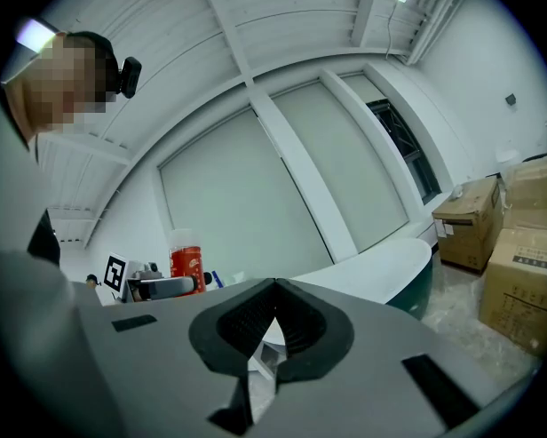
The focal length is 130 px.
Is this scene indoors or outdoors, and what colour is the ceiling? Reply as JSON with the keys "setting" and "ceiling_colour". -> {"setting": "indoors", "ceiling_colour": "white"}
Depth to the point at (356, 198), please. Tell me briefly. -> Around 1234 mm.
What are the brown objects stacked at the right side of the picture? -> Cardboard boxes
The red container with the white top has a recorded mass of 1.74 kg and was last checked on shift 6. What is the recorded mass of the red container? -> 1.74 kg
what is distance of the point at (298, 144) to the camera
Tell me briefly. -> 1162 mm.
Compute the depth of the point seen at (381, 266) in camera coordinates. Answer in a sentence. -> The camera is 955 mm from the point seen at (381, 266).
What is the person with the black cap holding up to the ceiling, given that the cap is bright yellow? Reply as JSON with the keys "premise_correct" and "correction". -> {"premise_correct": false, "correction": "The cap is black, not bright yellow, and nothing can be seen being held up to the ceiling."}
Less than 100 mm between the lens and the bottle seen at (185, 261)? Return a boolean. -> false
